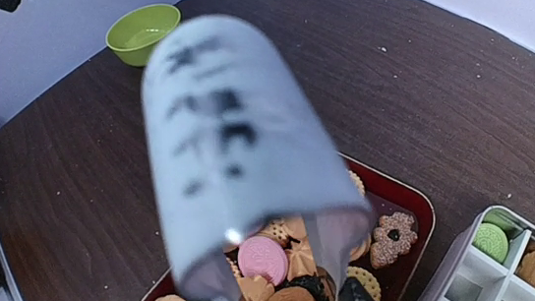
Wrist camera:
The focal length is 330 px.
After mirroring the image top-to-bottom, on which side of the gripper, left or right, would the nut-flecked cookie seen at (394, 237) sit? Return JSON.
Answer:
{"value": "right"}
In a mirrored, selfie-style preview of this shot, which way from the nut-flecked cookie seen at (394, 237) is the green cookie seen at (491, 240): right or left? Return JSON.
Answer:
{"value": "left"}
